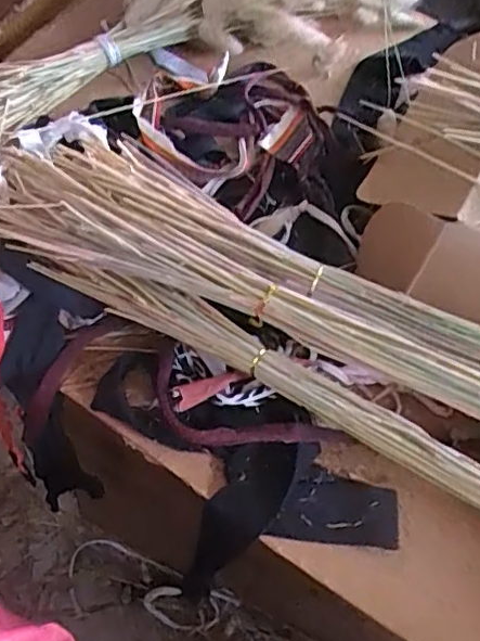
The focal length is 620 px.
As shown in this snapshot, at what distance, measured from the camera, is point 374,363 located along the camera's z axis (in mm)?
332

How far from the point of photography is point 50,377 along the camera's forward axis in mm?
383

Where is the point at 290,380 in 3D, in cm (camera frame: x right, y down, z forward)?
(2.8, 3.5, 35.6)

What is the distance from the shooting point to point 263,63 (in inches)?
21.35

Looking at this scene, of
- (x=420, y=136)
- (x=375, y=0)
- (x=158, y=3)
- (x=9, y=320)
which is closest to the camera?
(x=9, y=320)

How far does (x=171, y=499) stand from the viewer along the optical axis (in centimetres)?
84.9

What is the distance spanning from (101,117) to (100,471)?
30.3cm

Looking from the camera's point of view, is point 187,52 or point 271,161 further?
point 187,52

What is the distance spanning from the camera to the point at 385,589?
35.1cm

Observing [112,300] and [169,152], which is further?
[169,152]

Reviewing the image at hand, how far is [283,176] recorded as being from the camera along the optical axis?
0.480 meters

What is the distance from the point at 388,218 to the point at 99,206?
0.616 feet

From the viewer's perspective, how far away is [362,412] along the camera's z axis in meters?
0.346

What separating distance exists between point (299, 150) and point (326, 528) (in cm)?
28.4

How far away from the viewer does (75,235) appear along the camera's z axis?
363mm

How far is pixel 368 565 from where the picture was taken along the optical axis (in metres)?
0.356

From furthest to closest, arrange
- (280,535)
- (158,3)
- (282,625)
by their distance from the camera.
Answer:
(282,625) → (158,3) → (280,535)

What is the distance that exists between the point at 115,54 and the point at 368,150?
0.699 ft

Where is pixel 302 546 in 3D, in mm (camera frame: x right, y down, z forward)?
(36, 131, 355)

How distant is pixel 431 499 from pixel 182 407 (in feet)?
0.532

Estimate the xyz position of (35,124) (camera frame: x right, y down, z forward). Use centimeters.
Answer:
(-15.7, -14.8, 47.8)

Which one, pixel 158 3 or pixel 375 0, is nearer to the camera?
pixel 158 3

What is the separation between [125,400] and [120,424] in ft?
0.049
